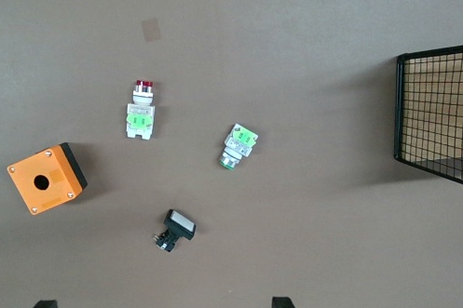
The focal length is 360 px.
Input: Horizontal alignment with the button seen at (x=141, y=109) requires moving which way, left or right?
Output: left
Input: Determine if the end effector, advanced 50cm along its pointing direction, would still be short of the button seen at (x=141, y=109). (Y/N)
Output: N
